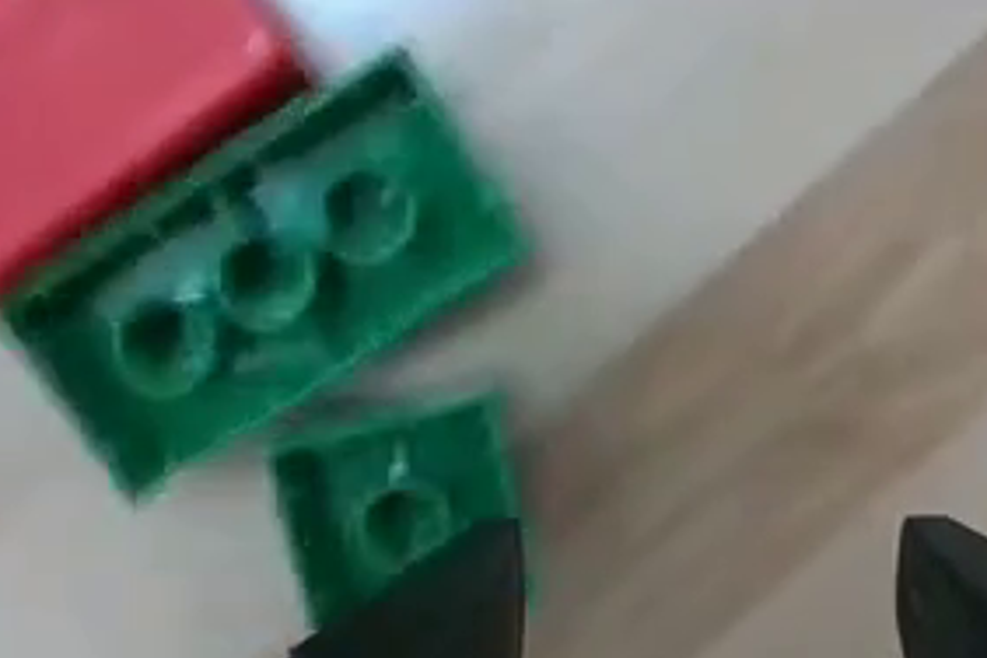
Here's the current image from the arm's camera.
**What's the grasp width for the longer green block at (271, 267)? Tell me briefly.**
The longer green block at (271, 267): about 3.2 cm.

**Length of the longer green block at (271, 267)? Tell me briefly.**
Approximately 6.5 cm.

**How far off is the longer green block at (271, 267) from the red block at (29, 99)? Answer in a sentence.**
I'd say 3.4 cm.

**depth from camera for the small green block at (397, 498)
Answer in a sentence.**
It's about 16.5 cm away.

